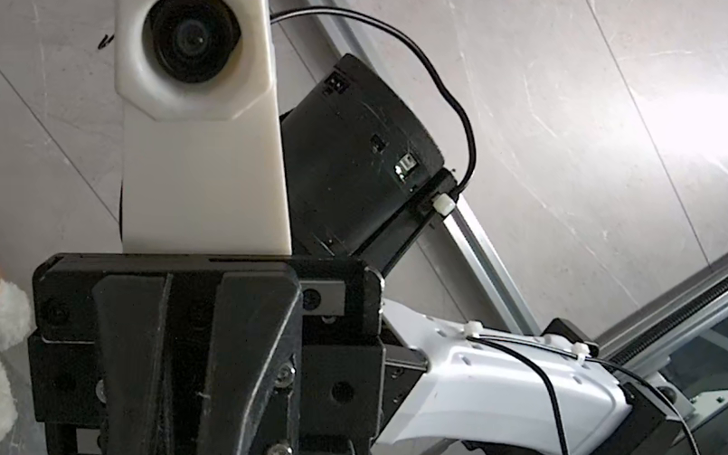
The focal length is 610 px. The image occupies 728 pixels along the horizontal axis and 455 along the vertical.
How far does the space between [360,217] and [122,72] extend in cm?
12.3

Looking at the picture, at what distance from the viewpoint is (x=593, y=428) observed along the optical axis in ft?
1.37

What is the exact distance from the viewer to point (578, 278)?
0.81 metres

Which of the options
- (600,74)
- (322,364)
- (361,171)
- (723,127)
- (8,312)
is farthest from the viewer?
(723,127)

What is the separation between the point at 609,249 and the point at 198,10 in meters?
0.75

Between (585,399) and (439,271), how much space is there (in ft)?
1.18

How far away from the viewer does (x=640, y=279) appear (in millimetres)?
839

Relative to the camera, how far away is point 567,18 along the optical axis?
2.424 feet

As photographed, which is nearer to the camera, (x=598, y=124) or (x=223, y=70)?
(x=223, y=70)

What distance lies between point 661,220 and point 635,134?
0.10 metres

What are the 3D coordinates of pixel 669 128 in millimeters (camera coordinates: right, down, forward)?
(303, -89, 802)

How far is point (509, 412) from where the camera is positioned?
377mm

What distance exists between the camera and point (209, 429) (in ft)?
0.37

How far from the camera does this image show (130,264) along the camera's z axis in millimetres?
155

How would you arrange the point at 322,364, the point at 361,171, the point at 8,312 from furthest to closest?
1. the point at 8,312
2. the point at 361,171
3. the point at 322,364

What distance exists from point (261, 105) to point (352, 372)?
0.08 meters

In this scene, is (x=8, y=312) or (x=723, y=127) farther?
(x=723, y=127)

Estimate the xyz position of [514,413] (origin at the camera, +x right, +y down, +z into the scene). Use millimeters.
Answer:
(80, 102, 381)

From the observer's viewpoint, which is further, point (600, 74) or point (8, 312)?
point (600, 74)

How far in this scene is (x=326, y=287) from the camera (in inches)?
6.89

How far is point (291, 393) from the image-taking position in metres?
0.16

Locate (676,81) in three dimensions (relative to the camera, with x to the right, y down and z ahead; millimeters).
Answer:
(302, -132, 791)

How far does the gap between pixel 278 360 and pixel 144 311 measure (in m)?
0.03
